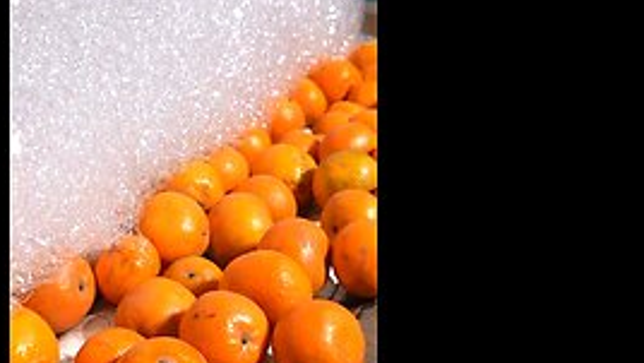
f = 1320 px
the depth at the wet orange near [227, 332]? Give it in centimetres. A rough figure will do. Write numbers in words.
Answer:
Eighty-two centimetres
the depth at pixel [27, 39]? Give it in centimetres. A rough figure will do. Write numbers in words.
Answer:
Eighty-two centimetres
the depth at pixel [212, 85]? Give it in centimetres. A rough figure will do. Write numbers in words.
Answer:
One hundred eight centimetres
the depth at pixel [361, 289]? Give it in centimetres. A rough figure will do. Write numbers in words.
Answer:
Ninety-four centimetres
